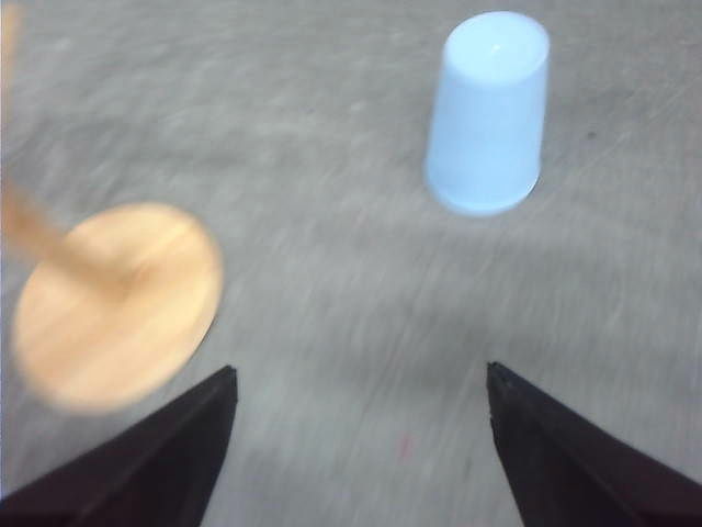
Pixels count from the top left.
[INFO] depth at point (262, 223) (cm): 37.9
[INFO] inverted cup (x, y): (488, 111)
